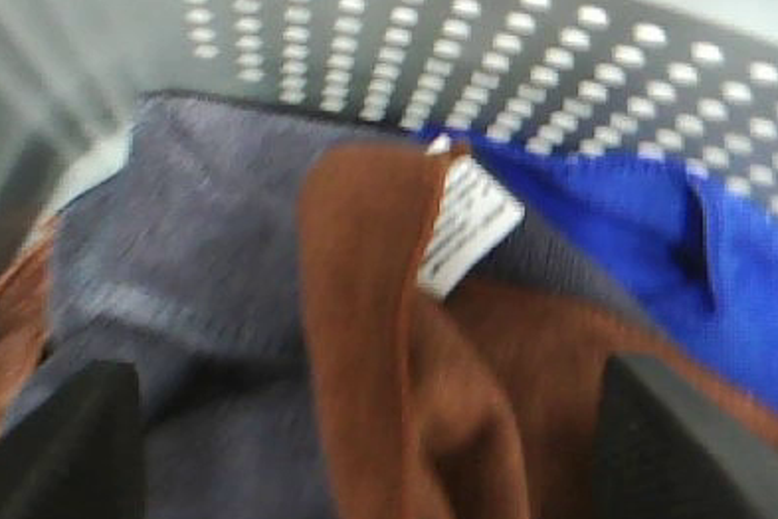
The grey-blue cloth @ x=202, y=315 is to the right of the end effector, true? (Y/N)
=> N.
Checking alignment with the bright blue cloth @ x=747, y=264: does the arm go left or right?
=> Right.
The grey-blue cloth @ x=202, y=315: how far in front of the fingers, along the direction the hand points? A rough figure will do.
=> 8 centimeters.
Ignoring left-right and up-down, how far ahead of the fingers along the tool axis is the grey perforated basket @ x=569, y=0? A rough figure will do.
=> 6 centimeters.
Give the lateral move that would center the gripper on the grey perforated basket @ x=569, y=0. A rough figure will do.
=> Right by 3 centimeters.
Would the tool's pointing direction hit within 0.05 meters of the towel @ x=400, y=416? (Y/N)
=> Y.
